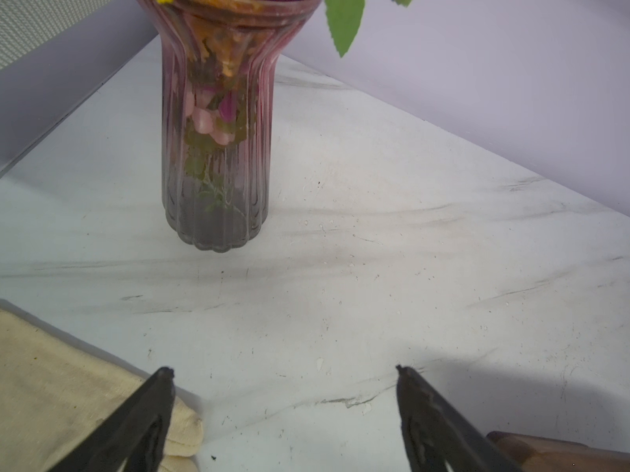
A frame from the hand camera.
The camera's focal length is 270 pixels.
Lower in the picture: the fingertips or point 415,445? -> Point 415,445
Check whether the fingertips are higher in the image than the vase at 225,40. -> No
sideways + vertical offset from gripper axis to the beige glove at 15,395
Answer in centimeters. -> 19.2 cm left, then 9.2 cm down
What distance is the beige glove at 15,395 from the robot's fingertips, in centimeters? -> Around 22.0 cm
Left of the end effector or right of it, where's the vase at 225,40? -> Left
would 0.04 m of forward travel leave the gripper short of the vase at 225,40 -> Yes
